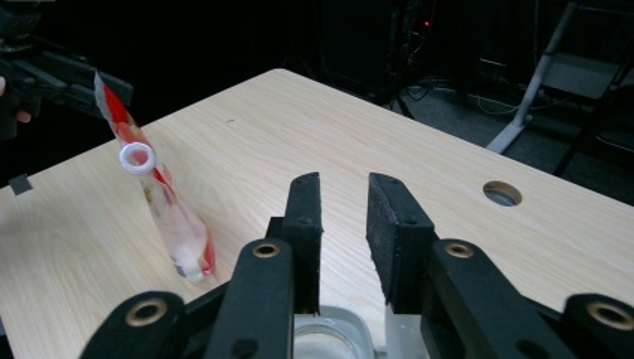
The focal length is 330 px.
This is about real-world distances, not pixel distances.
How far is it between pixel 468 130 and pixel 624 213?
1258mm

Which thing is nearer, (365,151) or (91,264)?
(91,264)

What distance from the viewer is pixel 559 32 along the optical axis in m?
1.26

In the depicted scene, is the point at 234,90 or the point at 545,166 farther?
the point at 545,166

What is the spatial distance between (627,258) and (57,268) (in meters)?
0.65

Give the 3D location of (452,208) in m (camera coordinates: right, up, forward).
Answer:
(0.177, -0.039, 0.424)

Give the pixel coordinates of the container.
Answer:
(329, 337)

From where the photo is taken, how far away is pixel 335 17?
1486 mm

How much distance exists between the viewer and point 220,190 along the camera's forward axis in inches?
18.10

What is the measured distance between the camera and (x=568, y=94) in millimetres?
1659

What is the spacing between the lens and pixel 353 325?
0.731ft

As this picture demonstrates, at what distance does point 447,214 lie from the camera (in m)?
0.42

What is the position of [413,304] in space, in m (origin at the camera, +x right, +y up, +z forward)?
(0.024, -0.031, 0.080)

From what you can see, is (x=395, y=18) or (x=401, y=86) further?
(x=401, y=86)

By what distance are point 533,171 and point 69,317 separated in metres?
0.61

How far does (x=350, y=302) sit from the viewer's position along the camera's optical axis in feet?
1.09

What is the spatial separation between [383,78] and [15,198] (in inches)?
59.01

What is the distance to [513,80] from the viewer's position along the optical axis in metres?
1.77
